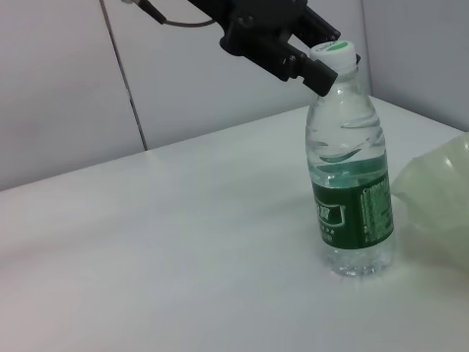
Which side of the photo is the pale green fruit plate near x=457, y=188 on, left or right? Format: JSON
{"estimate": "right"}
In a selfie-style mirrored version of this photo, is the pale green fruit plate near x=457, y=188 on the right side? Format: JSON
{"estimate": "no"}
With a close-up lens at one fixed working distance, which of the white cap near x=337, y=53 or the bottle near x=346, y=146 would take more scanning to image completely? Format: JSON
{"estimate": "the bottle"}
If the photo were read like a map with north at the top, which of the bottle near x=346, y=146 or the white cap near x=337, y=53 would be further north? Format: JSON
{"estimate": "the white cap"}
